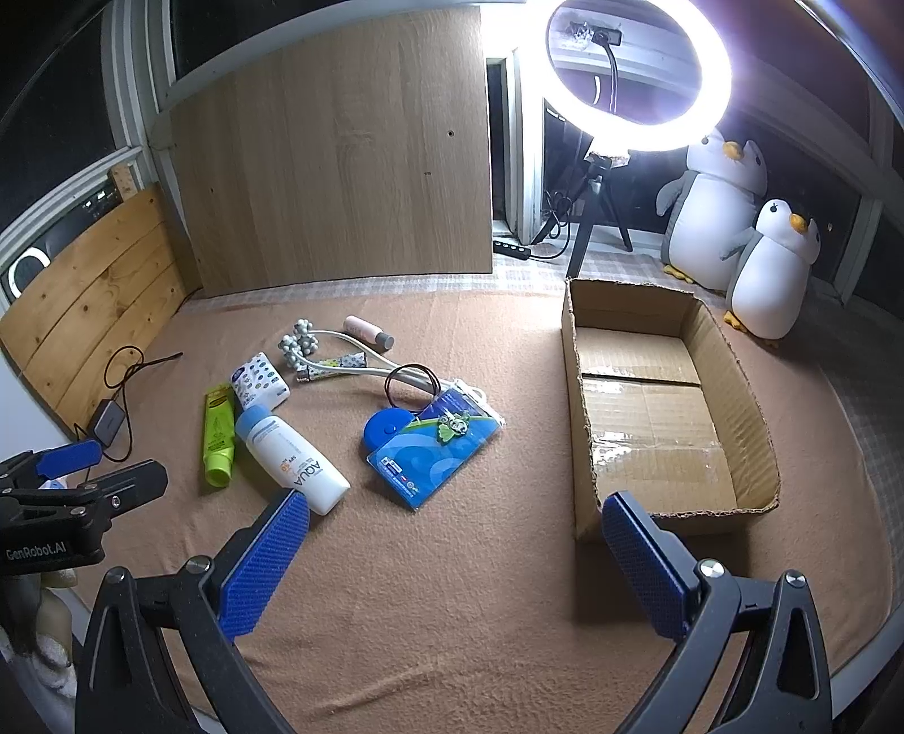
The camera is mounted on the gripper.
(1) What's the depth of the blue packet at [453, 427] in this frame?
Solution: Approximately 30 cm.
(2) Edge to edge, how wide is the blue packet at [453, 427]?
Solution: It's about 6 cm across.
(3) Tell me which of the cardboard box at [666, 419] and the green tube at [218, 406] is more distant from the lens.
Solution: The green tube is the farther one.
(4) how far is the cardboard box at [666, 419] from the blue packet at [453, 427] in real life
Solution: 21 cm or so.
